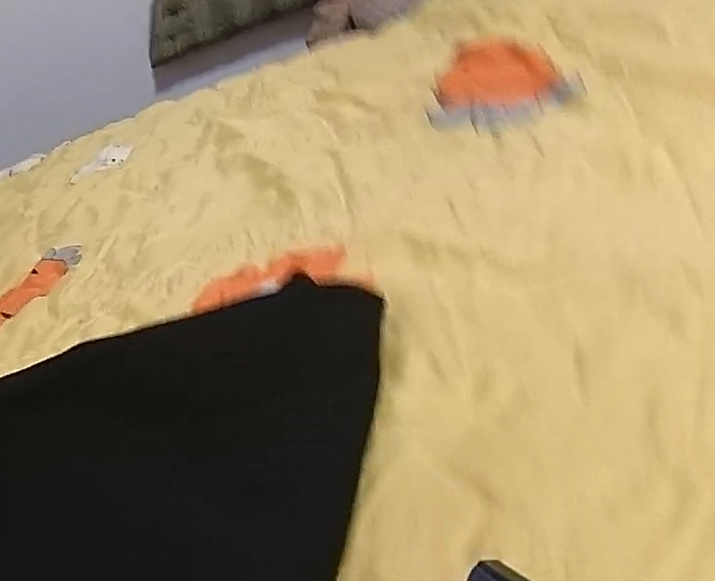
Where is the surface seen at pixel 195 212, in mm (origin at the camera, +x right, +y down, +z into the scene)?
(-101, -51, 451)

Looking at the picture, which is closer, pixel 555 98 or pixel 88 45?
pixel 555 98

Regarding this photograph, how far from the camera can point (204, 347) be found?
0.271m

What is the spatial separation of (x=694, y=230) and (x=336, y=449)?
0.173 meters

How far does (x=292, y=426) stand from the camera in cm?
23.1

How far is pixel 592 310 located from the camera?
256 mm

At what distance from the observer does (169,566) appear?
198mm

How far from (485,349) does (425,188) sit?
0.462ft

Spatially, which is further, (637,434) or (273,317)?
(273,317)

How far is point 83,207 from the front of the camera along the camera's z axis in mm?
552

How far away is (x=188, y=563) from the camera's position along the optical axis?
19.7 cm

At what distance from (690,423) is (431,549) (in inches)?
3.37

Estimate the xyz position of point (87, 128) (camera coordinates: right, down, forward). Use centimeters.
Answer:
(-52.0, -33.3, 135.2)

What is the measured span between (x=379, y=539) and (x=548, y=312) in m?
0.110

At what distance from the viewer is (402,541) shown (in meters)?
0.195

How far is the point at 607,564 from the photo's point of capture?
169 millimetres
